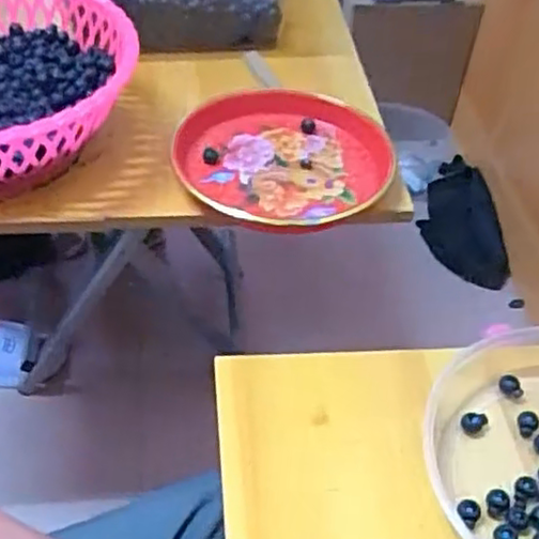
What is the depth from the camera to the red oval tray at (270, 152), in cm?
73.1
